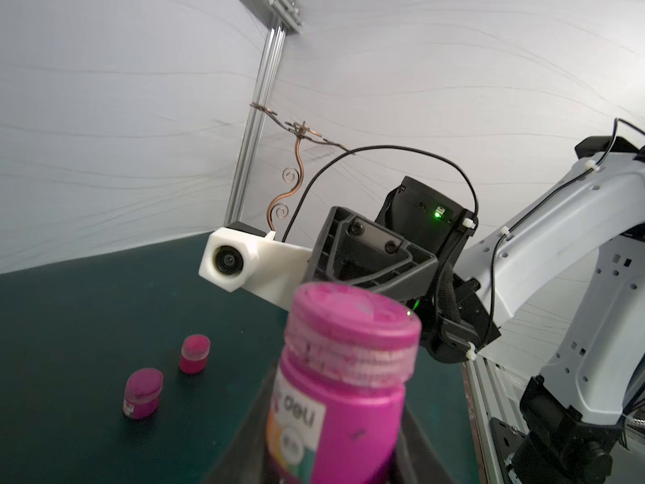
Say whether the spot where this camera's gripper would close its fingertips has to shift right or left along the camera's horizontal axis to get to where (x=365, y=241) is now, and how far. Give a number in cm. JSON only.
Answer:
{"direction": "right", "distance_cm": 2.4}

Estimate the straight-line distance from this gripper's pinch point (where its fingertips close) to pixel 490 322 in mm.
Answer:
199

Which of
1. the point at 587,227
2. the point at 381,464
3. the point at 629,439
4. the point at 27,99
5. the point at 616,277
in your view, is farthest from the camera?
the point at 629,439

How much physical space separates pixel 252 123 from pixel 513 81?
63.1cm

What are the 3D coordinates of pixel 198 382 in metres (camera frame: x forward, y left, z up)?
(0.357, 0.158, -0.167)

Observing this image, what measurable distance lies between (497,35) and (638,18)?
8.79 inches

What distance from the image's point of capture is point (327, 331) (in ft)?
0.212

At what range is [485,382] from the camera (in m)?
0.558

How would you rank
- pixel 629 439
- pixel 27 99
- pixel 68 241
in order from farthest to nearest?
pixel 629 439 → pixel 68 241 → pixel 27 99

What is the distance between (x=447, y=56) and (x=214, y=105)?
0.539 metres

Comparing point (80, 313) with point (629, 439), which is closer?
point (80, 313)

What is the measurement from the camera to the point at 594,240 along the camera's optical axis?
9.20 inches

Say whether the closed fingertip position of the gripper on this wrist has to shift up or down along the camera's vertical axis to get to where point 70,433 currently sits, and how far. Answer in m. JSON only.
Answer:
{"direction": "down", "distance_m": 0.121}

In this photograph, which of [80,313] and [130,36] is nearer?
[80,313]

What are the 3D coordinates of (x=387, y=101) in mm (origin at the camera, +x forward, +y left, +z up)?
(639, -157, 317)

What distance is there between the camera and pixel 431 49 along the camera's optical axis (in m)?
0.588

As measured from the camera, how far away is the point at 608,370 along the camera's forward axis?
292 millimetres

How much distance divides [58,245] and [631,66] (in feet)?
3.468

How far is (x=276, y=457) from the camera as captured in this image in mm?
67

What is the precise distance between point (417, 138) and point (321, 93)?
270 mm

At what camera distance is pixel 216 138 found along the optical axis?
68.3 cm

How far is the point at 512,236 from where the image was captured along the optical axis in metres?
0.253

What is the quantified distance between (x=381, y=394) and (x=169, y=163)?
0.660 m

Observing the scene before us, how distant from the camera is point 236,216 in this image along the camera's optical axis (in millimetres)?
841

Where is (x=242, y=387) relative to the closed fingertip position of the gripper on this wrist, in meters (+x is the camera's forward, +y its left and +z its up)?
(0.275, 0.109, -0.133)

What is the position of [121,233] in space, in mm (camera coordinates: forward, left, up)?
(557, 401, 17)
